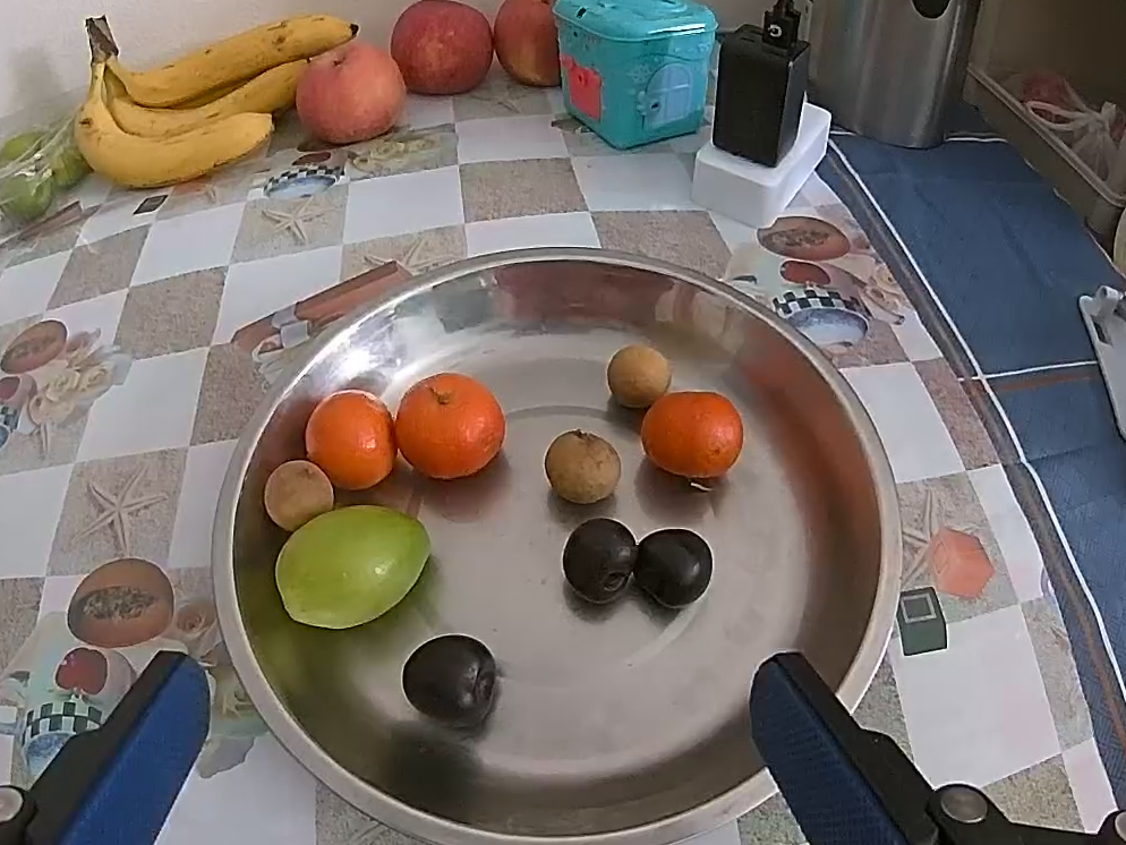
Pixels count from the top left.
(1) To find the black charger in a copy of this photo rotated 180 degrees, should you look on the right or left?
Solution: left
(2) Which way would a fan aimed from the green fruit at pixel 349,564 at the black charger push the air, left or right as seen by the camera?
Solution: right
